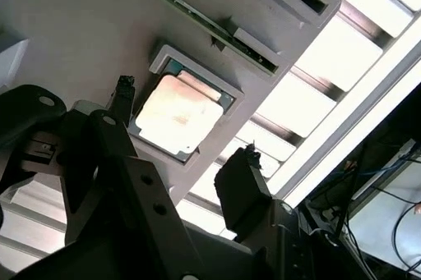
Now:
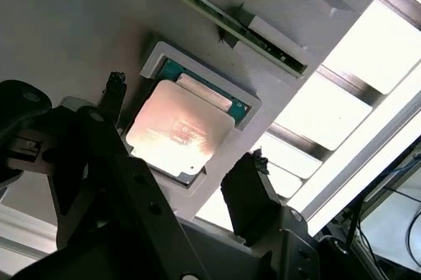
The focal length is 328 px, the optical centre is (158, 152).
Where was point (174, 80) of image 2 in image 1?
[176, 75]
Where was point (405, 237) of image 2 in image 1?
[391, 235]
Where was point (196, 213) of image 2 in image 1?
[191, 189]
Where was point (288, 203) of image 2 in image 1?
[268, 182]
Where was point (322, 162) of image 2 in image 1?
[296, 148]
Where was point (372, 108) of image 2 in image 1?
[336, 103]
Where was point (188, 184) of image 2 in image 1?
[185, 161]
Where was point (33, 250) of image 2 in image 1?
[50, 219]
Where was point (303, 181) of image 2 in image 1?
[281, 163]
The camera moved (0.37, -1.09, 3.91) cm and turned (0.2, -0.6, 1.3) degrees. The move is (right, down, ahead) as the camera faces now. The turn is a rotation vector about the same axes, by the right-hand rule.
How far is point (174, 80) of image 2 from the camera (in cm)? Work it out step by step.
Match in image 1: (176, 75)
Lens distortion: small
Corrected for the turn = (176, 75) rotated by (-0.2, 0.6, -1.3) degrees = (178, 76)
Disparity in x = 178 - 174 = 4 px, too small to triangulate
Depth by eye ~ 14.8 cm
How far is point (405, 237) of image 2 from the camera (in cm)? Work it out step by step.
Match in image 1: (391, 235)
Lens distortion: too large to triangulate
Depth by eye ~ 121.2 cm
